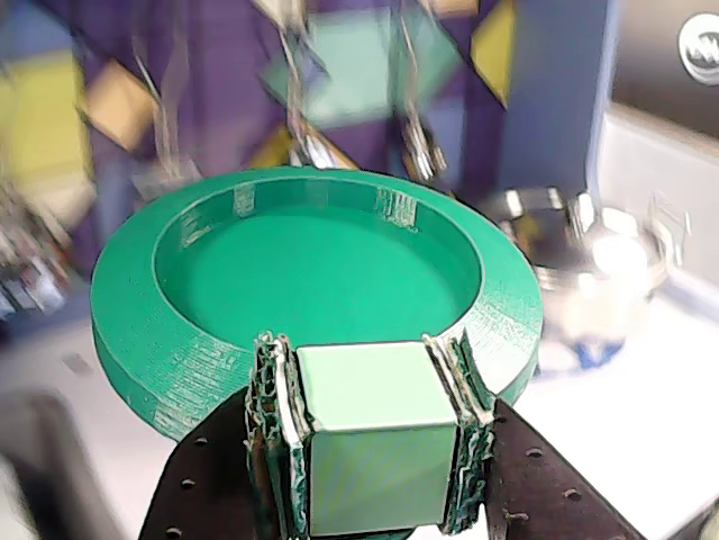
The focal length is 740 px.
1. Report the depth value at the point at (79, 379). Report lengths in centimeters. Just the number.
32.5
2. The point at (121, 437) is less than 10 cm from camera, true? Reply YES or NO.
NO
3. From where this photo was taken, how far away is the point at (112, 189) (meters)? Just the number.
0.343
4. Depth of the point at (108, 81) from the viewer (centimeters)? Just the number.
32.5
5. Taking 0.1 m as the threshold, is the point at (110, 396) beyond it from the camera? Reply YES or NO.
YES
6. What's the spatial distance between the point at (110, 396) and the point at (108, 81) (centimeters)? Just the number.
14.1
